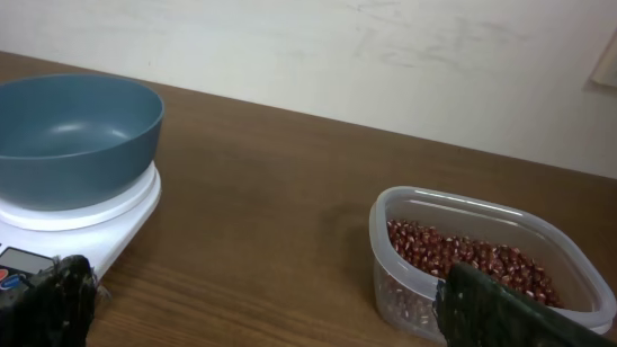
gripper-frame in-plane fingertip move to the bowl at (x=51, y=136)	9.1 inches left, 3.1 inches down
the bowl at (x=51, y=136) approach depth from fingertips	10.7 inches
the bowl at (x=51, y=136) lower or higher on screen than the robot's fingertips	higher
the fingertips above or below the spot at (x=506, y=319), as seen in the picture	above
